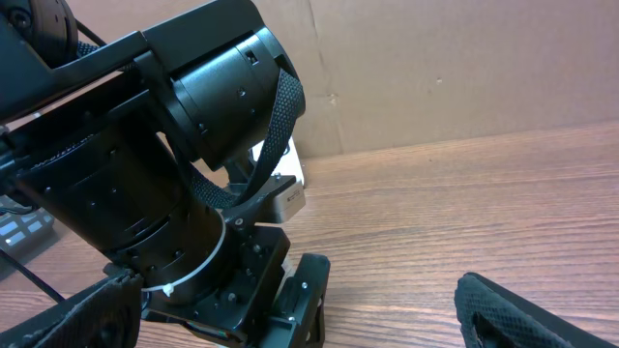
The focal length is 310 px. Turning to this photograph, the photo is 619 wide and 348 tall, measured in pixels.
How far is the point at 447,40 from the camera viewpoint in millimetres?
507

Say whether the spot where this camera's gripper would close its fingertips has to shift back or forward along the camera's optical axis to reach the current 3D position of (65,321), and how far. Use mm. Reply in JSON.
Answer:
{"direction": "back", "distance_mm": 29}

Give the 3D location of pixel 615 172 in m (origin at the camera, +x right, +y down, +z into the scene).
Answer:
(0.385, 0.000, 0.388)

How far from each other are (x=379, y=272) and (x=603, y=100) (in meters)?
0.473

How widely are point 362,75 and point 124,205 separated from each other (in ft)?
1.672

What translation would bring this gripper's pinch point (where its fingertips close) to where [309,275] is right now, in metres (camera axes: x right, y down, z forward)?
(0.002, 0.028, 0.097)

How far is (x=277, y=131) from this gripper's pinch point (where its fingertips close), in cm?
7.6

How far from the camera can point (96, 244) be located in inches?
5.52

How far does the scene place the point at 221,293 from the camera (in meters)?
0.174

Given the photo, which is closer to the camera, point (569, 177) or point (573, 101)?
point (569, 177)

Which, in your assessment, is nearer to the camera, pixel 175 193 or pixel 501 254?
pixel 175 193

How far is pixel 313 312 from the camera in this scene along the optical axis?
18.2 cm

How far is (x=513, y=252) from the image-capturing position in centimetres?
31.6

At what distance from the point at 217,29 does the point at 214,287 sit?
0.132 meters

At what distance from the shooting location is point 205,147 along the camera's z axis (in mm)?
139

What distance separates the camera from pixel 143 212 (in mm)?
139

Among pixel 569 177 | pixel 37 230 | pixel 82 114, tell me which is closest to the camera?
pixel 82 114

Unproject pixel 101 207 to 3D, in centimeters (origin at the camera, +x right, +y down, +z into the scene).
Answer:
(-8.6, 1.4, 13.0)

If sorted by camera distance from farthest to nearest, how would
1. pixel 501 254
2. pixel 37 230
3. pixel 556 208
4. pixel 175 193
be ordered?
pixel 37 230
pixel 556 208
pixel 501 254
pixel 175 193

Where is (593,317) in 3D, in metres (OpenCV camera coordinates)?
(0.223, 0.113, 0.242)

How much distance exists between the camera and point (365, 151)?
64.2 cm

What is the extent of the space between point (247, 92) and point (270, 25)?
491 millimetres

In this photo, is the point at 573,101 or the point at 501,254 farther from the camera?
the point at 573,101

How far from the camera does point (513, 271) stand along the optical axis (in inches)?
11.71

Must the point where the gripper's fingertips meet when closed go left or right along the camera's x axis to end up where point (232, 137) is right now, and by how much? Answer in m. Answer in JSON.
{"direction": "left", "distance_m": 0.034}

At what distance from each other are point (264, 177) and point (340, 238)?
27.2 cm

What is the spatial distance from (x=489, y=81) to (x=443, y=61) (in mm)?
84
